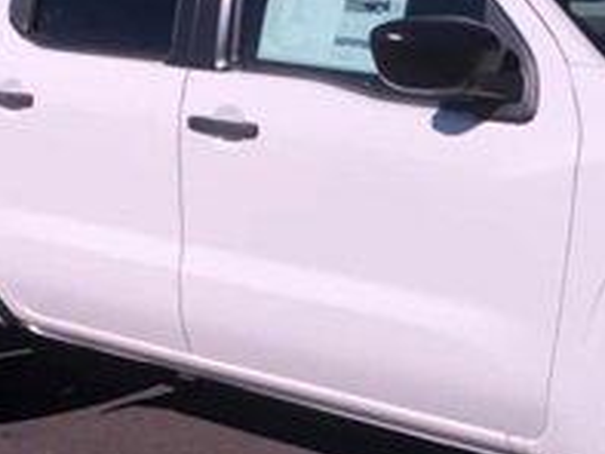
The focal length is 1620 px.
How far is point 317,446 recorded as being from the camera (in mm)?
5317

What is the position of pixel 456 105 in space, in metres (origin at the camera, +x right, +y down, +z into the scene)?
(0.36, -0.28, 3.78)

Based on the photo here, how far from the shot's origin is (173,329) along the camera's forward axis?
4.57 m

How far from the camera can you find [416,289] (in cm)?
388

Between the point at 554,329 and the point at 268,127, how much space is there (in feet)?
3.22

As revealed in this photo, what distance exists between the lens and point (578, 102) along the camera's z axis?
3577mm

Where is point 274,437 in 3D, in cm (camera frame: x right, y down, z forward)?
(-9, 70, 543)

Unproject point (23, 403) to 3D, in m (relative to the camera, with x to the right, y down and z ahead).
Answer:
(-0.98, 0.63, 5.95)

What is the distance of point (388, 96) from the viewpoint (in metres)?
3.95

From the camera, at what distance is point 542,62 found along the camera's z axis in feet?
12.1

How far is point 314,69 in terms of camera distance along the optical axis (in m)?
4.19

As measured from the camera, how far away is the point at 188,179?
4404mm

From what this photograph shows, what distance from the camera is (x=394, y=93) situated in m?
3.94
